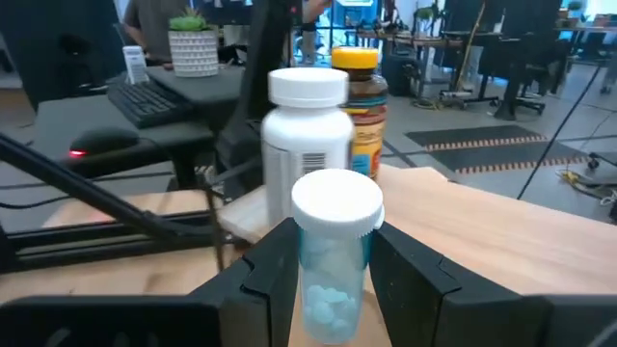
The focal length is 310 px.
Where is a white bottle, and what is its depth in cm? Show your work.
Pixel: (307, 126)
Endpoints: (262, 147), (350, 144)
Size in pixels = √((350 - 262)² + (147 - 144)²) = 88 px
True size ≈ 6.1 cm
Depth = focal length · true size / size in pixels = 310 · 6.1 / 88 = 21.5 cm
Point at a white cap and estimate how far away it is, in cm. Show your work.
Pixel: (303, 87)
Endpoints: (269, 87), (347, 87)
Size in pixels = 347 - 269 = 78 px
True size ≈ 5.0 cm
Depth = focal length · true size / size in pixels = 310 · 5.0 / 78 = 19.9 cm
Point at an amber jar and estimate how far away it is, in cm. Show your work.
Pixel: (354, 59)
Endpoints: (354, 47), (377, 169)
Size in pixels = √((377 - 354)² + (169 - 47)²) = 124 px
True size ≈ 12.6 cm
Depth = focal length · true size / size in pixels = 310 · 12.6 / 124 = 31.5 cm
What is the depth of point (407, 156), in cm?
280.8
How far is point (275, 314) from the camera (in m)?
0.07
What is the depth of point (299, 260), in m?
0.10
